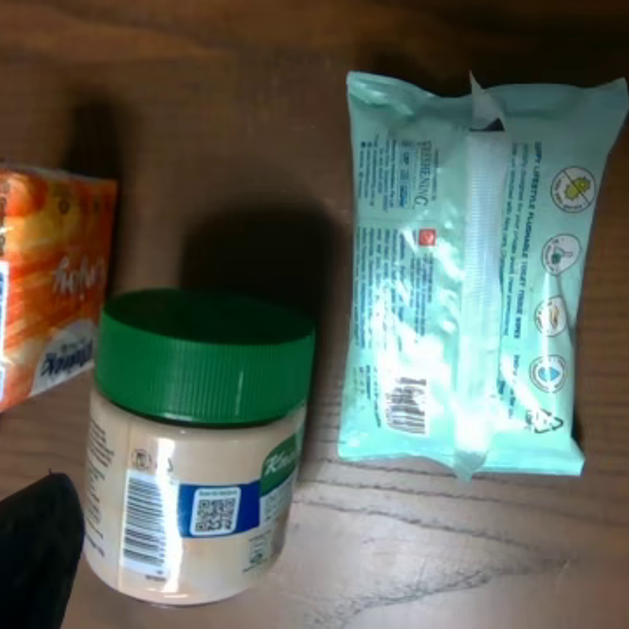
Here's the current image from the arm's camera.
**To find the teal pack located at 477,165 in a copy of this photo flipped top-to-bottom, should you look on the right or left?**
right

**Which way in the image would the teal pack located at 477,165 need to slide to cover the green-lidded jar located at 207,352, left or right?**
left

